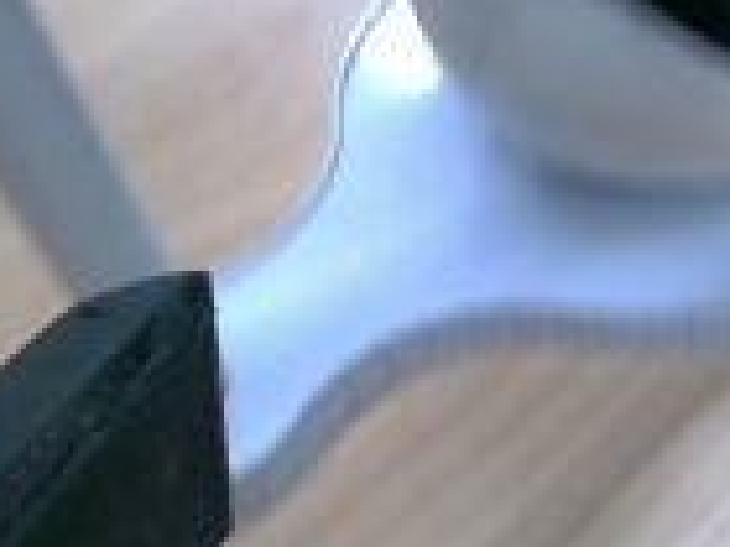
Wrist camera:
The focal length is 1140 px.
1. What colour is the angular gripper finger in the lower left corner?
Black or very dark.
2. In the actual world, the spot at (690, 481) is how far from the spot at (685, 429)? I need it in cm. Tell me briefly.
~1.3 cm
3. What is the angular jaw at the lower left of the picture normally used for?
It is normally used for gripping and holding objects.
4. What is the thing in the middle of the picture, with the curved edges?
It is a smooth, shiny, pale white or silvery piece that branches like a fork, possibly a stand or base.
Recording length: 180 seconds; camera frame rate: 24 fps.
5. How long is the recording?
The recording is 180 seconds long.
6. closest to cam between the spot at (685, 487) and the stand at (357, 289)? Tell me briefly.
It's the spot at (685, 487).
